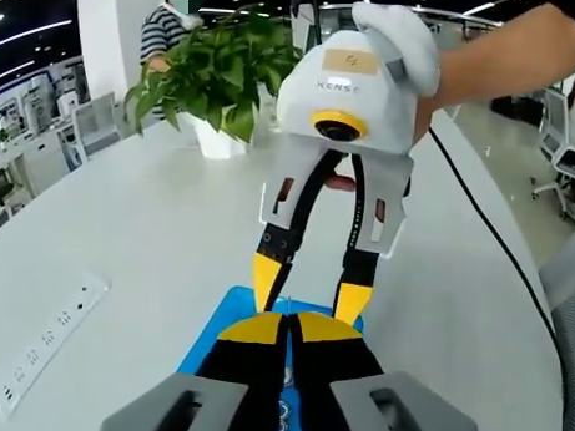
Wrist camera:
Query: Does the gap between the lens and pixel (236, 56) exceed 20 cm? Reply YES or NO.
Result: YES.
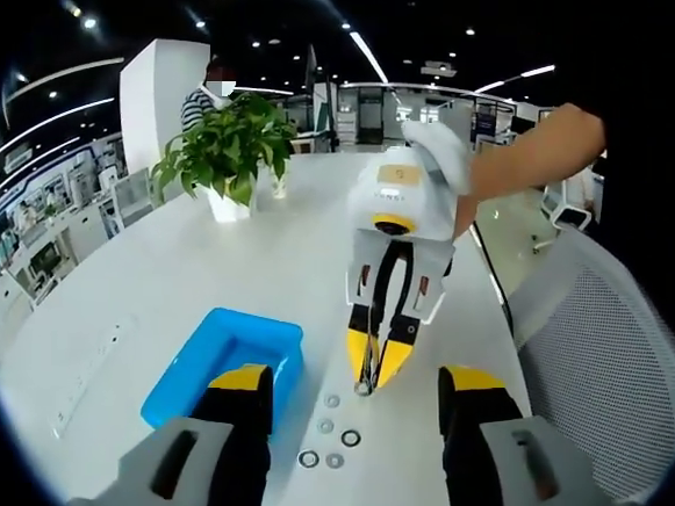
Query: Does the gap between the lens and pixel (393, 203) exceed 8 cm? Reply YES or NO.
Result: YES.
